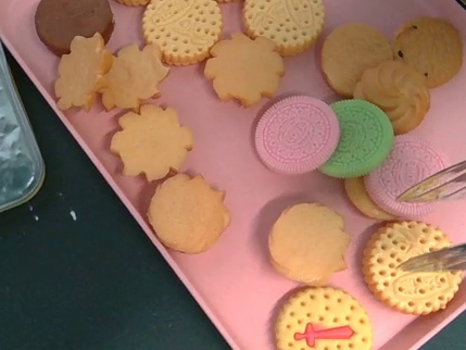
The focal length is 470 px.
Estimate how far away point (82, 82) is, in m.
0.245
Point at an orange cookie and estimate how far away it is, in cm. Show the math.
Pixel: (150, 154)
Endpoints: (120, 158), (181, 125)
Apparent span = sqrt((181 - 120)^2 + (158 - 125)^2) = 69 px
True span: about 3.7 cm
Depth = focal length * true span / apparent span = 470 * 3.7 / 69 = 25.2 cm
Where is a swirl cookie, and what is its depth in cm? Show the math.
Pixel: (390, 86)
Endpoints: (370, 69), (423, 118)
Apparent span = sqrt((423 - 370)^2 + (118 - 69)^2) = 72 px
True span: about 3.9 cm
Depth = focal length * true span / apparent span = 470 * 3.9 / 72 = 25.5 cm
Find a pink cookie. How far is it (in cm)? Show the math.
Pixel: (298, 133)
Endpoints: (255, 134), (338, 134)
Apparent span = 338 - 255 = 83 px
True span: about 4.3 cm
Depth = focal length * true span / apparent span = 470 * 4.3 / 83 = 24.3 cm
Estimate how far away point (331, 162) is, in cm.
24.5
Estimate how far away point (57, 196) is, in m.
0.262
